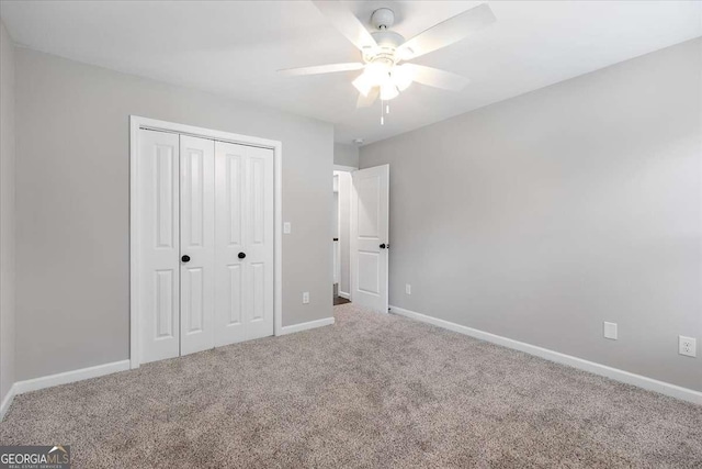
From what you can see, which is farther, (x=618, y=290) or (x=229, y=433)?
(x=618, y=290)

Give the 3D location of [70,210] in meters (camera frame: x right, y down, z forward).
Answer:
(-2.07, -0.18, 2.38)

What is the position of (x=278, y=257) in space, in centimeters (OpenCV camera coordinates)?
(-78, 25, 342)

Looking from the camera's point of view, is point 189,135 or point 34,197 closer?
point 34,197

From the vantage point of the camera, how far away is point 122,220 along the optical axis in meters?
2.57

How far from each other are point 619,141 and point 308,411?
2.94 meters

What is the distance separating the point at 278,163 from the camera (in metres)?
3.39

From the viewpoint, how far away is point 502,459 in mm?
1589

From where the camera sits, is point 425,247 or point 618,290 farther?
point 425,247

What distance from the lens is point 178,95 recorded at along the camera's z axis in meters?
2.82

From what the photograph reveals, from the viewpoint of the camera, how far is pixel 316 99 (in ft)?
10.1

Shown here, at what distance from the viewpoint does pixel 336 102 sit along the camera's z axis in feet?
10.4

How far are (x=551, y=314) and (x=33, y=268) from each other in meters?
4.06

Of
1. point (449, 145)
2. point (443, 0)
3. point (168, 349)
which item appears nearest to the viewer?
point (443, 0)

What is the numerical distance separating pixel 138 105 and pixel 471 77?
8.97 feet

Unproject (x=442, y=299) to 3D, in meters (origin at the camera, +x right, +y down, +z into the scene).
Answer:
(1.07, 0.76, 3.75)

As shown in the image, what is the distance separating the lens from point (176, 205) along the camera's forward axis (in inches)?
112

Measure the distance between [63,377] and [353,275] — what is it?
335 centimetres

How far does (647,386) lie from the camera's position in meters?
2.30

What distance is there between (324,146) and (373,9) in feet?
6.61

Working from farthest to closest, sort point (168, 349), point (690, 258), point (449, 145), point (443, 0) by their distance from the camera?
point (449, 145)
point (168, 349)
point (690, 258)
point (443, 0)

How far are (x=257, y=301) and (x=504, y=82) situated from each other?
3.08m

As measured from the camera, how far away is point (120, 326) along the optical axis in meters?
2.58
